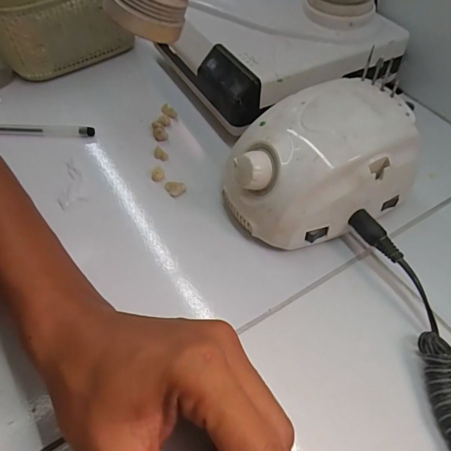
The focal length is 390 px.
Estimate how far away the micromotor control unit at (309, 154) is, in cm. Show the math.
Edges: (225, 165), (417, 165)
Actual span ≈ 15.3 cm
Span in pixels = 417 − 225 = 192 px
Distance from the camera = focal length × actual span / span in pixels = 390 × 15.3 / 192 = 31.1 cm
